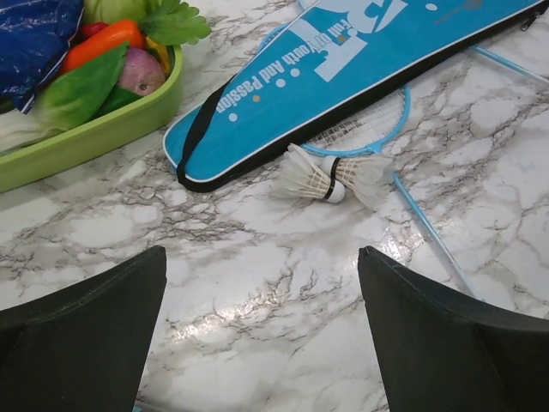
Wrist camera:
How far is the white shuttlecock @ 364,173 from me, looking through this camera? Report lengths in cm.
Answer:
36.4 centimetres
